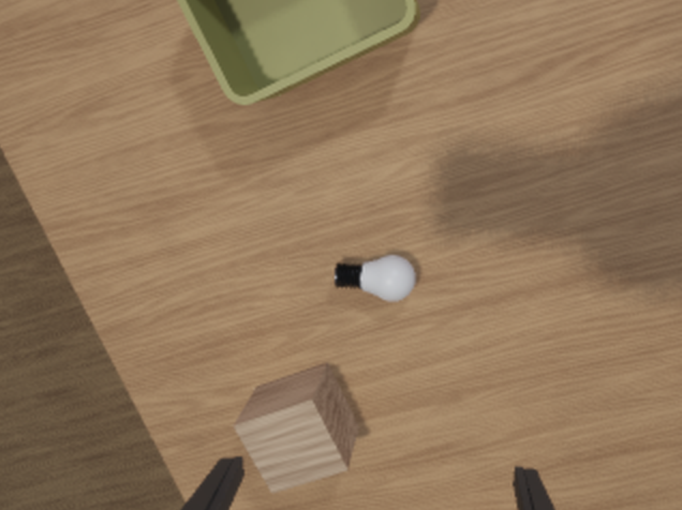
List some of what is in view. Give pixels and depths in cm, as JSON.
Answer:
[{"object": "cube", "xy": [299, 429], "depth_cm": 41.7}, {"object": "bulb", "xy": [378, 277], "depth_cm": 41.2}]

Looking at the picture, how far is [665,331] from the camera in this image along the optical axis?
417mm

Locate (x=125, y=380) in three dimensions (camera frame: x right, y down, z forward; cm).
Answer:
(-15.1, 9.2, 49.1)

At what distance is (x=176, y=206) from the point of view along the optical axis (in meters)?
0.45

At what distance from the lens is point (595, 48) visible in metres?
0.38

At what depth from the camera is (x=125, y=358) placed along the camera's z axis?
486 mm

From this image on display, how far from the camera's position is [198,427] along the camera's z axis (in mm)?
493

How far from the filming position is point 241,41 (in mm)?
412

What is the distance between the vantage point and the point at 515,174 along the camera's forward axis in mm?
408

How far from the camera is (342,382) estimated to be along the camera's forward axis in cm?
46.5
